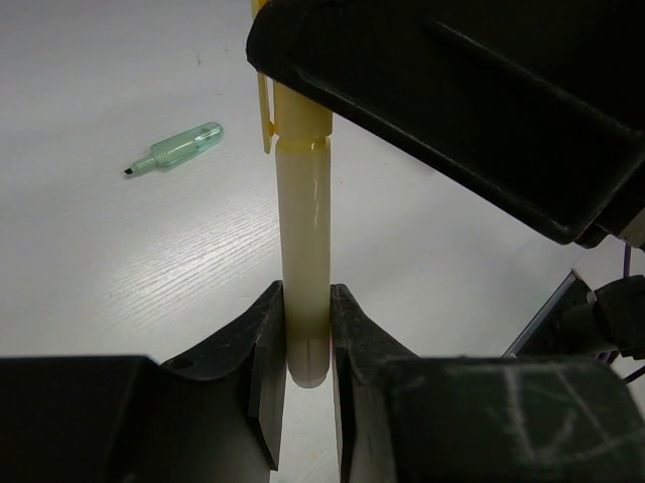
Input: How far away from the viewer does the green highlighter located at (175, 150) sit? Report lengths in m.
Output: 0.406 m
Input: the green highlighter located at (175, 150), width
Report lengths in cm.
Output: 2.8 cm
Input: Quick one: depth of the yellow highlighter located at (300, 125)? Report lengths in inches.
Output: 3.6 in
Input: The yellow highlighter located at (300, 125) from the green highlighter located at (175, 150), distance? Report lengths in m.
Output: 0.355 m
